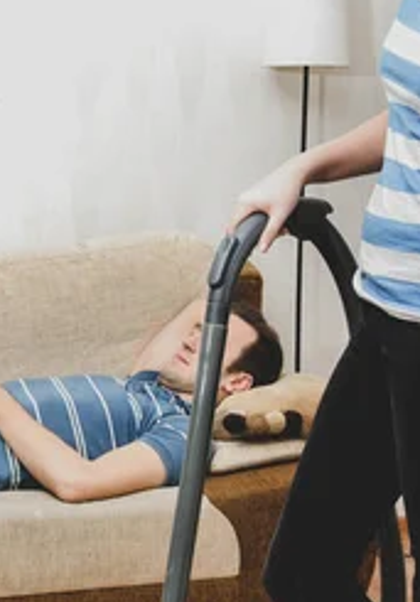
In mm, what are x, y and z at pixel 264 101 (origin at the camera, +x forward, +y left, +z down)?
(4084, -118, -437)

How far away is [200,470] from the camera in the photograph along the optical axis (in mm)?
1960

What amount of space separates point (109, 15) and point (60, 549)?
1342mm

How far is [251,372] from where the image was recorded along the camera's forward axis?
3.41m

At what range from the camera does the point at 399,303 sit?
6.42ft

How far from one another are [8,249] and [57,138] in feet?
0.88

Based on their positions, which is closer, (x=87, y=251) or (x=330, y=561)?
(x=330, y=561)

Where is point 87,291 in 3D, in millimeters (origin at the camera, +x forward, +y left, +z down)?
(3551, 238, -19)

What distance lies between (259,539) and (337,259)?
1080 millimetres

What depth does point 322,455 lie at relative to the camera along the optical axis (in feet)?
6.77

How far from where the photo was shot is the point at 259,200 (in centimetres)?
208

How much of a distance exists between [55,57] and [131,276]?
0.57 meters

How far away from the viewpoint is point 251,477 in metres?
3.23

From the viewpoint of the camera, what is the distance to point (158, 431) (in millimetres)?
3233

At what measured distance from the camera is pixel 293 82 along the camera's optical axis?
162 inches

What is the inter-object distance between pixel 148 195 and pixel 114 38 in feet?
1.12

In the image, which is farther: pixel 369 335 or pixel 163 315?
pixel 163 315

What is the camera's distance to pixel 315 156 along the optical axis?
2144 millimetres

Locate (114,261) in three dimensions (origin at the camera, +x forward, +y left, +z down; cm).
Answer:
(360, 19, -8)

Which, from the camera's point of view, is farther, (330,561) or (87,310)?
(87,310)

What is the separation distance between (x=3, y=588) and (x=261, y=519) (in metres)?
0.47
